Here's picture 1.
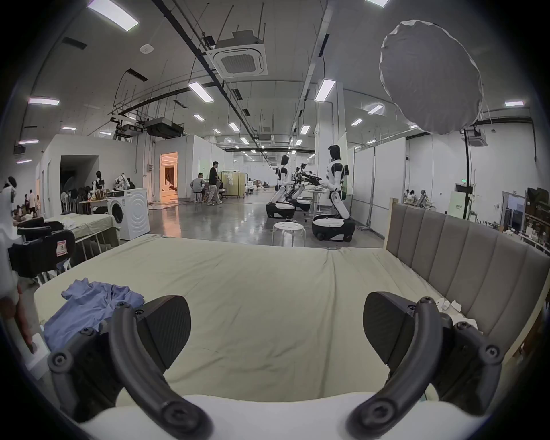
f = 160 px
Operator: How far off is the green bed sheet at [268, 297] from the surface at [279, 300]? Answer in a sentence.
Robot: I'd say 0.04m.
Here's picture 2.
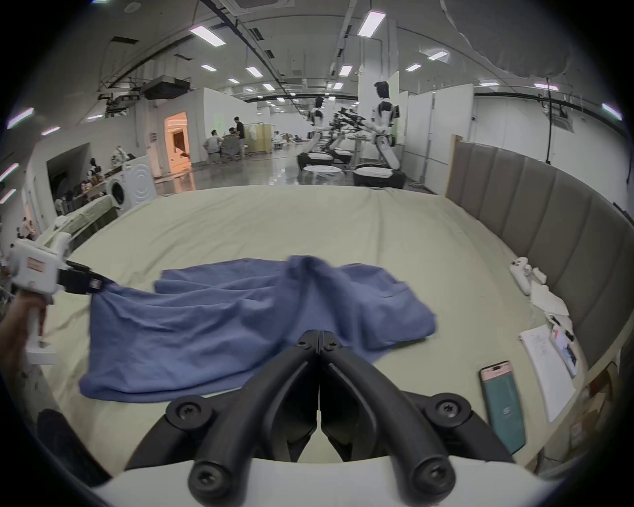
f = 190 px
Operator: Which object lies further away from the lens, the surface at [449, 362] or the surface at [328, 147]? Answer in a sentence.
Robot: The surface at [328, 147] is further away.
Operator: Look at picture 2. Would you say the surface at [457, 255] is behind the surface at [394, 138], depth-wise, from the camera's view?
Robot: No.
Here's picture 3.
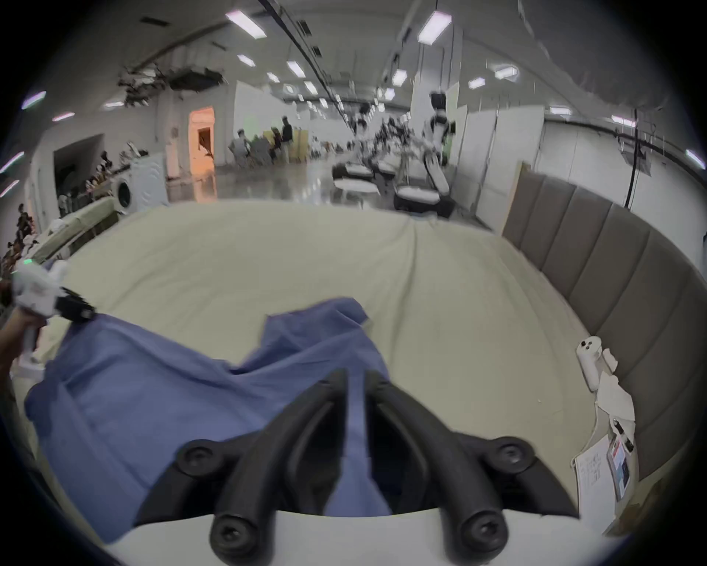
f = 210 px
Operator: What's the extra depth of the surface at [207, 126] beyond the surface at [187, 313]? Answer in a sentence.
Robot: Depth difference is 4.27m.
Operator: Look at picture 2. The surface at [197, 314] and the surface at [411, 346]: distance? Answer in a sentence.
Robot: I'd say 0.31m.
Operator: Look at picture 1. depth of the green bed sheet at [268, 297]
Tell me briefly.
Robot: About 0.57m.
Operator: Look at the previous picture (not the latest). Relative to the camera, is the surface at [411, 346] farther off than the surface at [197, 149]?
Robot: No.
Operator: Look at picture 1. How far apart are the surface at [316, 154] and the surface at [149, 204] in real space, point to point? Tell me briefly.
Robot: Looks like 7.32m.
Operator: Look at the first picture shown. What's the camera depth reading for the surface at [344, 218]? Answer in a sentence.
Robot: The camera is 2.55m from the surface at [344, 218].
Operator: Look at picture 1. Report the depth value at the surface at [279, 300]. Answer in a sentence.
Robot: The depth is 0.56m.
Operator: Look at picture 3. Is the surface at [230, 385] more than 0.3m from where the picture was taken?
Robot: No.
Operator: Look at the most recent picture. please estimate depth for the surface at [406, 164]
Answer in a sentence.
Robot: It's 3.36m away.
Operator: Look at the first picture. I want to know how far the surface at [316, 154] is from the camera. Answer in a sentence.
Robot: It's 5.87m away.
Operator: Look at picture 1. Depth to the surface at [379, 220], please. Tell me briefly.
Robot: Estimated at 2.76m.
